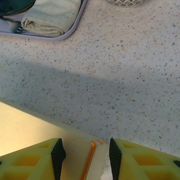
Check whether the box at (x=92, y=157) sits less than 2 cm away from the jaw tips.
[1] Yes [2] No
[1]
